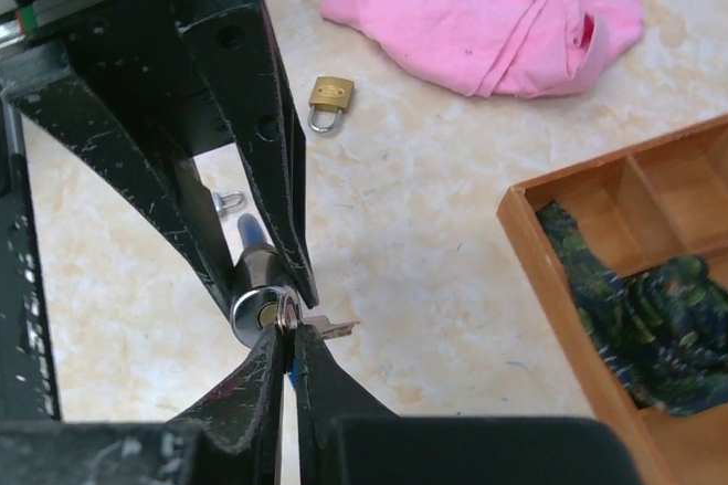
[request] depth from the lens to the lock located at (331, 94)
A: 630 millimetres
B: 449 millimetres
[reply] B
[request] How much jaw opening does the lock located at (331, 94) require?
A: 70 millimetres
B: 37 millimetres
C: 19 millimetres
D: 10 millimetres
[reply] B
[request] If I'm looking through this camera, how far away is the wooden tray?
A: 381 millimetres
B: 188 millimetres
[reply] A
